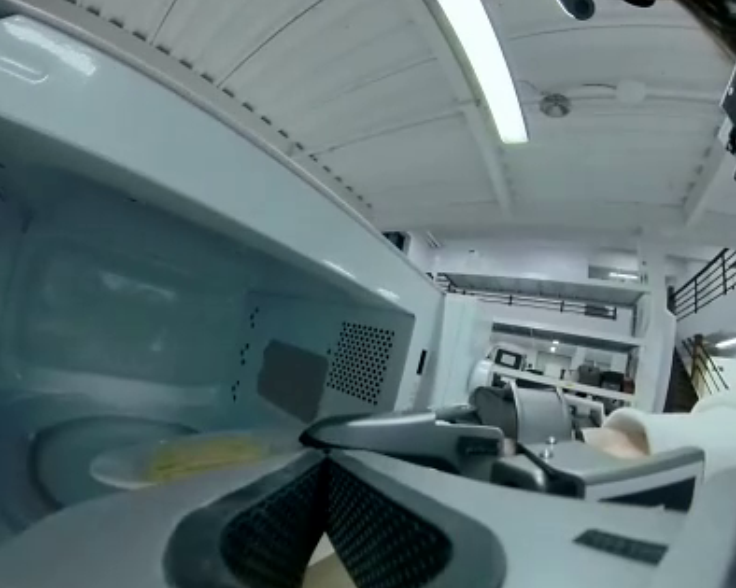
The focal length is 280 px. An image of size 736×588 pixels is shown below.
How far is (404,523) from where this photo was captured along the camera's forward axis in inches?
2.44

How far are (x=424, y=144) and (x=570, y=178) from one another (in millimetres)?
1370

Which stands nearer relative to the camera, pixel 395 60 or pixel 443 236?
pixel 395 60

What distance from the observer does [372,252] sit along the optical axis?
0.561 feet

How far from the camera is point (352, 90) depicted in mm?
1985

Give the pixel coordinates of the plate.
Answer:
[129, 460]

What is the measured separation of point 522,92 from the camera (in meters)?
1.632

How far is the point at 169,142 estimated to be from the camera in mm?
74

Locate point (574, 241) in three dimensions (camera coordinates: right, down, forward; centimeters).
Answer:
(235.0, -61.5, 291.2)

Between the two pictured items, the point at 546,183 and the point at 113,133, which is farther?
the point at 546,183

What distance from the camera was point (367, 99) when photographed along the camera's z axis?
2.067 m

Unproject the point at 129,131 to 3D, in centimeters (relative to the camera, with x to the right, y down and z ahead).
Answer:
(-7.1, -5.3, 6.3)

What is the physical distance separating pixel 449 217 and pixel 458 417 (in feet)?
11.725

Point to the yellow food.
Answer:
(206, 448)

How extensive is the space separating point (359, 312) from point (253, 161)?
17.4 cm

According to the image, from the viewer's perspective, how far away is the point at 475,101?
5.641ft

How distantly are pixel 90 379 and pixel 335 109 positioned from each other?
8.602 feet

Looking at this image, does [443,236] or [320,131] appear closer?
[320,131]

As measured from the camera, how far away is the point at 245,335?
342 millimetres
